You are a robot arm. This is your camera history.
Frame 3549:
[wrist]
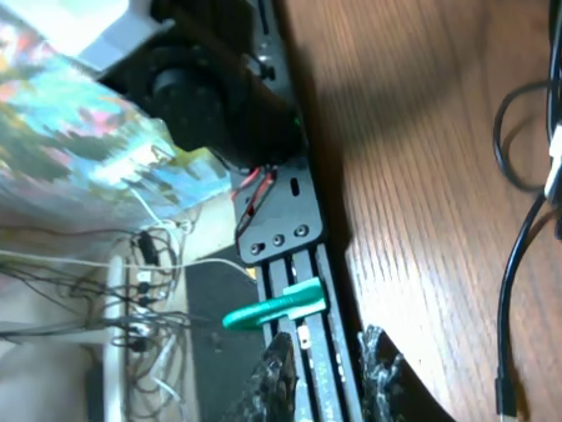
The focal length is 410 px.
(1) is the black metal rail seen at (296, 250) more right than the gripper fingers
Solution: no
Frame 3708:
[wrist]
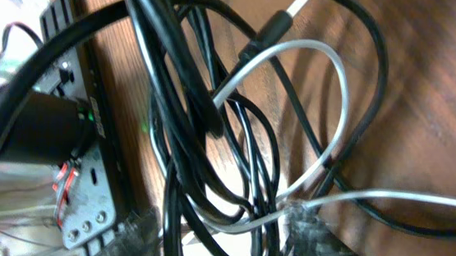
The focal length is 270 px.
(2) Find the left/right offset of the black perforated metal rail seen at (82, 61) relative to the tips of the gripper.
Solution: left 141 mm
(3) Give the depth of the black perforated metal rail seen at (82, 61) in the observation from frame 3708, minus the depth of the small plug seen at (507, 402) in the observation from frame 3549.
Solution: 53 mm
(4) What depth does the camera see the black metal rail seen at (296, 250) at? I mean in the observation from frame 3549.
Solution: 286 mm
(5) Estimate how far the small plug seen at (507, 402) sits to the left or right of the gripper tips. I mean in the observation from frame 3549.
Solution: right 103 mm
